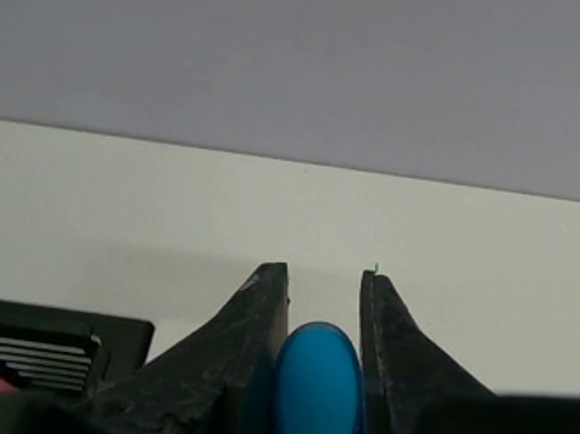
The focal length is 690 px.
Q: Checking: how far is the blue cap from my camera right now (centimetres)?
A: 11 centimetres
